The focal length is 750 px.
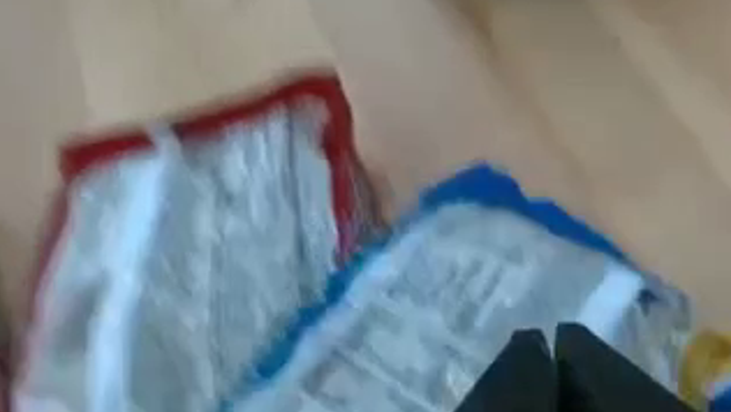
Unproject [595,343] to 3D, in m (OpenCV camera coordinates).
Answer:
(0.030, 0.018, 0.095)

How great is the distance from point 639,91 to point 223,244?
131 millimetres

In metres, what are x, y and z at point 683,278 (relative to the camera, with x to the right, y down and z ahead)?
(0.085, 0.019, 0.189)

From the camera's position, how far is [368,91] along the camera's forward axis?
0.863 ft

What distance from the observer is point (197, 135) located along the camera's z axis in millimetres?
247

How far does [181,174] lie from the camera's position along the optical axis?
235 millimetres

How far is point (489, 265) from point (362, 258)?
3.2cm

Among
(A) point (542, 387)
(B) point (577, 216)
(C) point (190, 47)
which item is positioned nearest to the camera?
(A) point (542, 387)

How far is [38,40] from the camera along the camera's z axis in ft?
1.14

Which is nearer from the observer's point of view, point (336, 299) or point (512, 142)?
point (336, 299)

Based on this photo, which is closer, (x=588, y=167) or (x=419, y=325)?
(x=419, y=325)

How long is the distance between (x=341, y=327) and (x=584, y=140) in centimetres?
10.3

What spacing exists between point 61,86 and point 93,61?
0.053 ft

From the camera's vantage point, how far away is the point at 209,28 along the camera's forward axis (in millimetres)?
310

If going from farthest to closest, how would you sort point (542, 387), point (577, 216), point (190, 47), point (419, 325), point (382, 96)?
point (190, 47) > point (382, 96) > point (577, 216) > point (419, 325) > point (542, 387)

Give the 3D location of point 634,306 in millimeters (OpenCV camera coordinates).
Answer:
(58, 21, 153)

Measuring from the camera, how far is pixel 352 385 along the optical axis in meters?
0.15

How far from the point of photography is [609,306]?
0.15 metres

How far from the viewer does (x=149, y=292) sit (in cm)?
21.5

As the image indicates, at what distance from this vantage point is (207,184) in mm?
228

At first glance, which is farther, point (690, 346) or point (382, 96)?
point (382, 96)

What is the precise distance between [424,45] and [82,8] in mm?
166

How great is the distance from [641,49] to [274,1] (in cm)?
14.6
